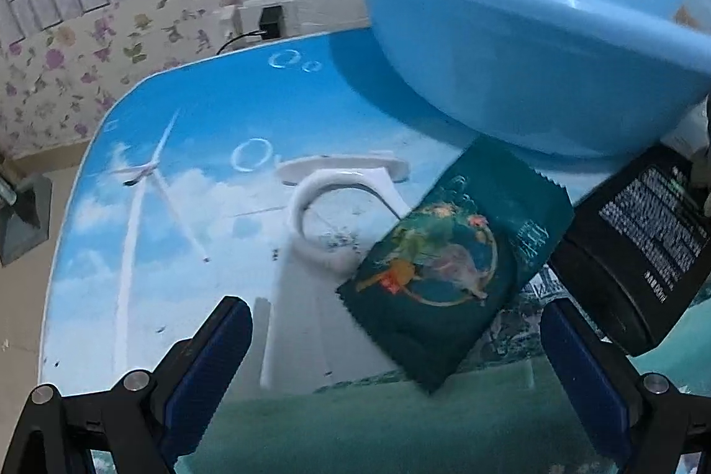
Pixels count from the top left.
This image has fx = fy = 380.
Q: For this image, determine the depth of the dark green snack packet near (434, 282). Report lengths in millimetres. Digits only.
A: 121
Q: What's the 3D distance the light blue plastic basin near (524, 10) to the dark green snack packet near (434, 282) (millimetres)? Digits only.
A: 85
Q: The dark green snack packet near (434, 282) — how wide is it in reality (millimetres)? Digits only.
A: 46
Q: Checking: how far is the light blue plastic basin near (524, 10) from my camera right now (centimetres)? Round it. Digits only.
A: 8
